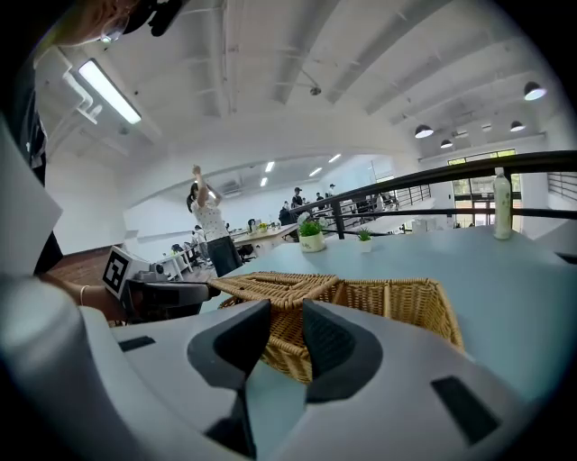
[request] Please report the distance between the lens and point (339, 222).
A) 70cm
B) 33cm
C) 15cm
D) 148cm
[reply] D) 148cm
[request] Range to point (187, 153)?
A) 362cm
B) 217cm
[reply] B) 217cm
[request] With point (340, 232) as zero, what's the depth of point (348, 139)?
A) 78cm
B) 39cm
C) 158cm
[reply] C) 158cm
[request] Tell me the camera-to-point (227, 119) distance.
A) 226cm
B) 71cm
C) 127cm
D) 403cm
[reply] A) 226cm
